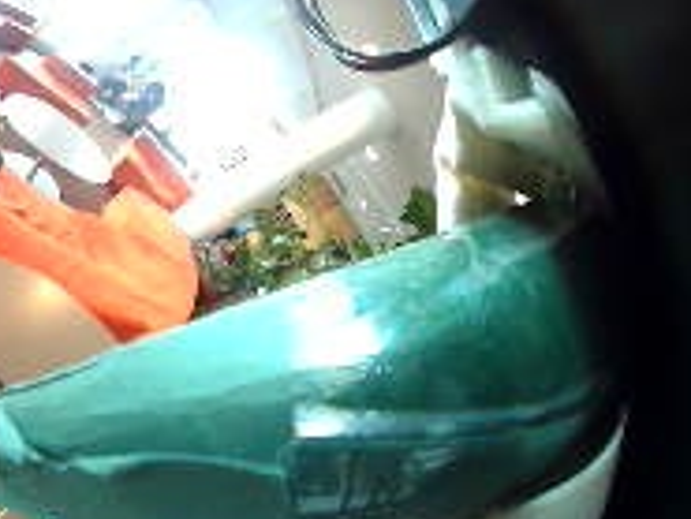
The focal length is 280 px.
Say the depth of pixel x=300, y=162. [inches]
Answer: It's roughly 124.0 in from the lens.
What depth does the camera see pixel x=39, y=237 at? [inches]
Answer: I'd say 19.2 in.
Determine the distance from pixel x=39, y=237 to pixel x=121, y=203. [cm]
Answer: About 169.5 cm.
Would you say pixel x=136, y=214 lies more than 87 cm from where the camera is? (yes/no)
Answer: yes
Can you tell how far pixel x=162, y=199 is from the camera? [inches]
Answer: Its depth is about 106.1 in.
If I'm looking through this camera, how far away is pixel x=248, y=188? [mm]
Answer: Maybe 3013 mm.
